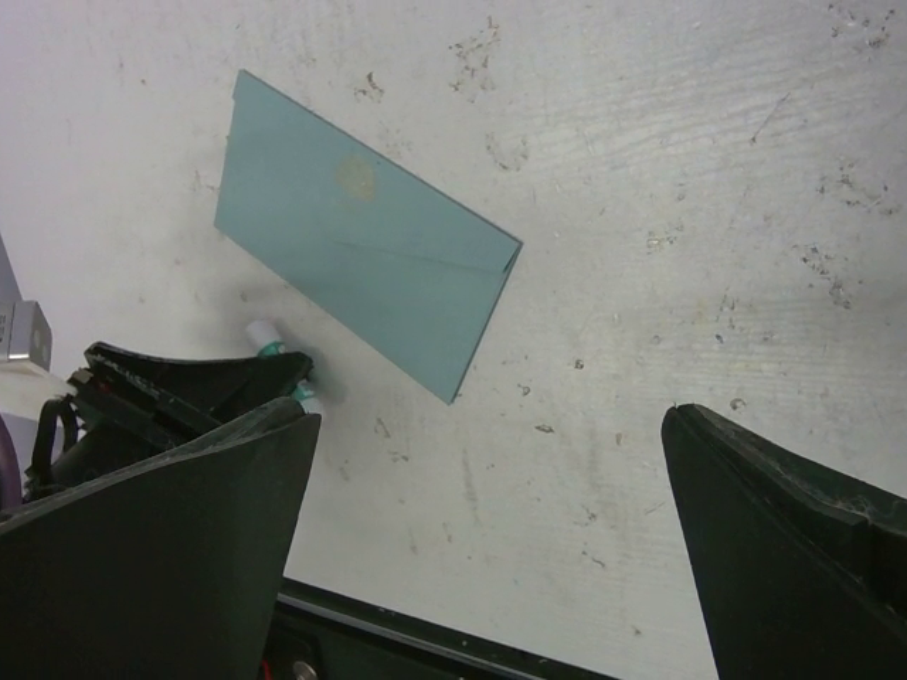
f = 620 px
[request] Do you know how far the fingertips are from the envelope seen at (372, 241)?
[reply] ~236 millimetres
